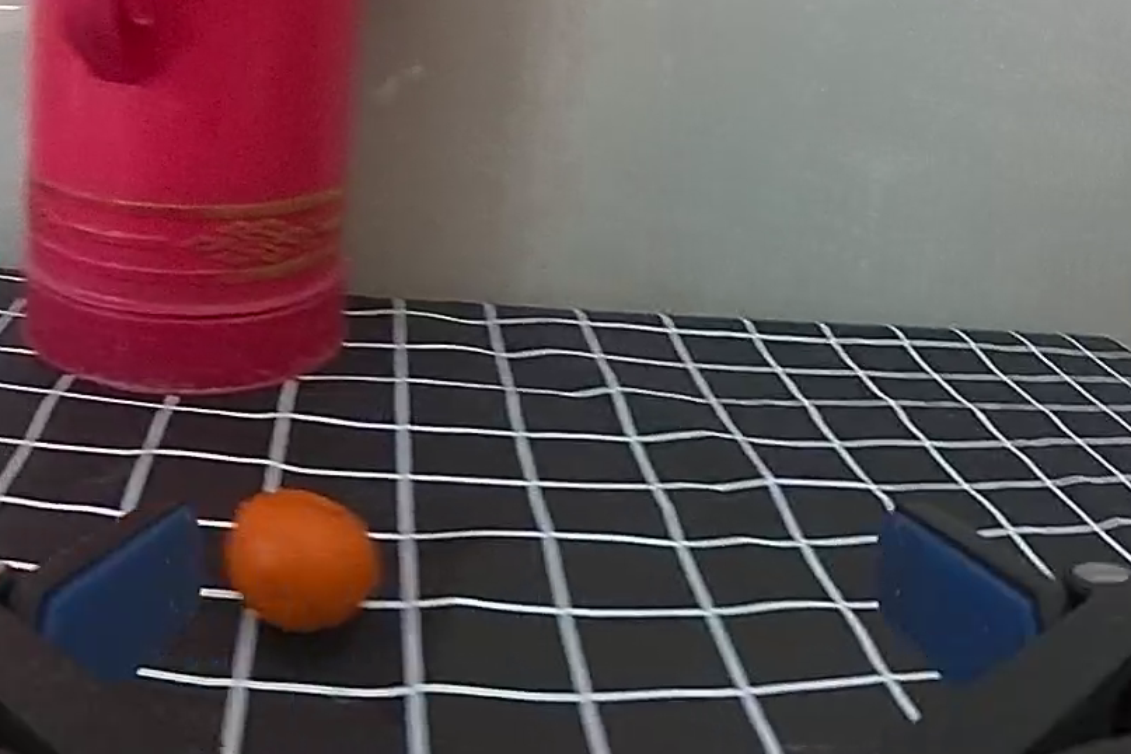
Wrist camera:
what sideways direction should the orange @ (x=299, y=554) move in to be centred in the image horizontally? right
Hey, quick question: would the orange @ (x=299, y=554) be narrow enough for the gripper if the fingers open to 8.7 centimetres? yes
